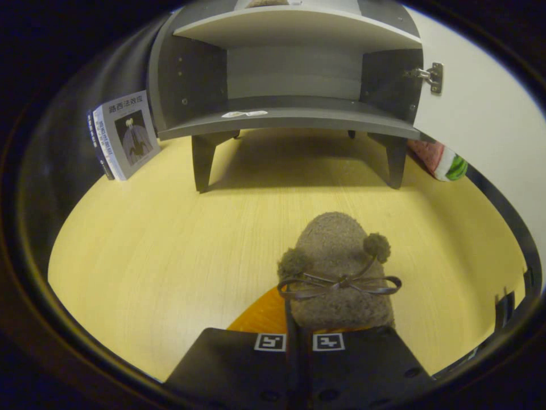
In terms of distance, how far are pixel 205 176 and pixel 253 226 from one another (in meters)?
0.137

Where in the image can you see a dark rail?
[515, 220]

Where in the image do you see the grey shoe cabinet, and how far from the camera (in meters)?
[295, 117], 0.187 meters

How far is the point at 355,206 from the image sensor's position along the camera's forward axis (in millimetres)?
238

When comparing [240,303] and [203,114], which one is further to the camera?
[203,114]

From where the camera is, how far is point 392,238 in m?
0.188

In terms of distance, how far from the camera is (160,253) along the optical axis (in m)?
0.196

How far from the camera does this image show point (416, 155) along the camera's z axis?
1.236 feet

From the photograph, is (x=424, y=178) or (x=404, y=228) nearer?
(x=404, y=228)

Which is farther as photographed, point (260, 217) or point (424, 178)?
point (424, 178)

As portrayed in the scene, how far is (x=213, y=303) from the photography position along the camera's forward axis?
0.482 ft

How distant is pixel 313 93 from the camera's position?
0.388 metres

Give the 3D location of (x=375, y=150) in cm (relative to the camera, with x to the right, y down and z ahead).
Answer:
(24.7, -15.9, 39.2)

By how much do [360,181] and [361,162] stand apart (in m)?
0.088

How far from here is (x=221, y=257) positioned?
0.622 feet

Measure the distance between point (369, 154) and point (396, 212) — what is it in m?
0.218

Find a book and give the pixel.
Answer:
(121, 134)

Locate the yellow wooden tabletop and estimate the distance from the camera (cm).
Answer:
(158, 245), 20.6 cm

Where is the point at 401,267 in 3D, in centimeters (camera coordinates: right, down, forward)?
(13.6, 7.7, 15.5)

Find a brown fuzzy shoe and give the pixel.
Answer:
(338, 256)

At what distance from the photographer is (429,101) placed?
0.135m

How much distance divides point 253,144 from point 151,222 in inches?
11.96
